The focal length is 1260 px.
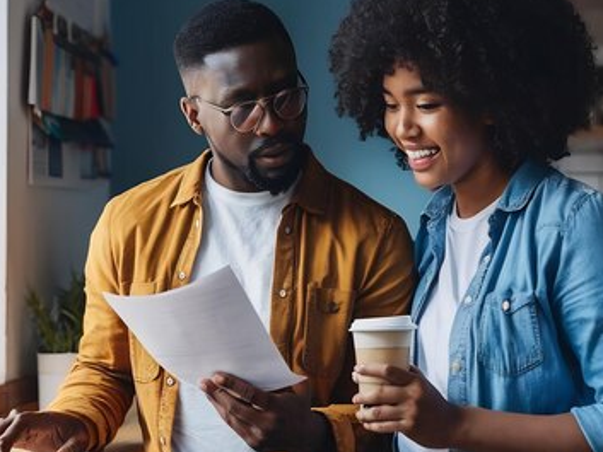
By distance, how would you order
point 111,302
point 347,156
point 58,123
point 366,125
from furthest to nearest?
point 347,156 > point 58,123 > point 366,125 > point 111,302

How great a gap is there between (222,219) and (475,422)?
64 cm

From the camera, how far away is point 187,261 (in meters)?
2.10

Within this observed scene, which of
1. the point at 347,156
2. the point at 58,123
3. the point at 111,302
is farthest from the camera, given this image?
the point at 347,156

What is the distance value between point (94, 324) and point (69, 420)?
0.19 metres

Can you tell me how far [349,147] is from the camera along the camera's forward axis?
396 centimetres

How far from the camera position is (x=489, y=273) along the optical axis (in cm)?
179

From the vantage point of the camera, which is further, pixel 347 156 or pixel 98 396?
pixel 347 156

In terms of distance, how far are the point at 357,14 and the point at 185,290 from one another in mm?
558

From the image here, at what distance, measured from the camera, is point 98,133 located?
361 cm

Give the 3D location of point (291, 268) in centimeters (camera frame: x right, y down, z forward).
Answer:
(-2, 7, 206)

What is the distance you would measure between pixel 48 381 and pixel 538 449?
1.61m

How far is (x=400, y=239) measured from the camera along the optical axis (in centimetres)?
209

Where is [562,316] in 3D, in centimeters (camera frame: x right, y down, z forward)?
(35, 12, 170)

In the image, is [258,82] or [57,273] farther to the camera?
[57,273]

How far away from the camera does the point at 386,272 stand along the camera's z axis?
205 cm

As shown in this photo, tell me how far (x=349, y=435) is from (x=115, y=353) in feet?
1.57

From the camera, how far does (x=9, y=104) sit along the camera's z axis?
2936 mm

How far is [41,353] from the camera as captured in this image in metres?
3.03

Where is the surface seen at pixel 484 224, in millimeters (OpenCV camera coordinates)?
(268, -2, 1858)

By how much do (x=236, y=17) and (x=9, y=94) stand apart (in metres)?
1.01

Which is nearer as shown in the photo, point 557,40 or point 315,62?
point 557,40

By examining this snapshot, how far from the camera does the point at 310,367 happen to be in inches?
80.5
